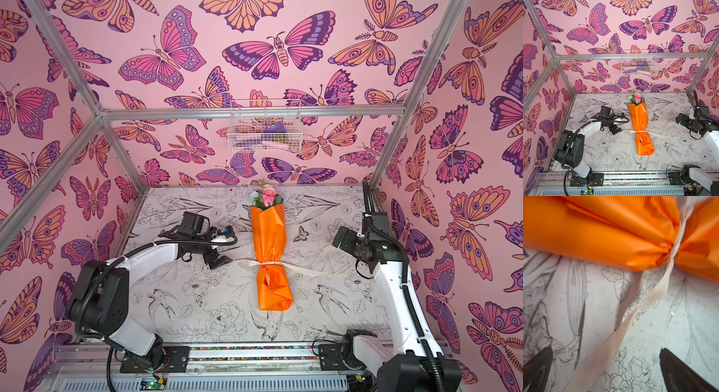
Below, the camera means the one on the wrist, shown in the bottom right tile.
| the cream ribbon at (624, 328) left/right from fingers (m; count right as positive) | +0.031 |
| the cream ribbon at (624, 328) depth (m) | 0.171 |
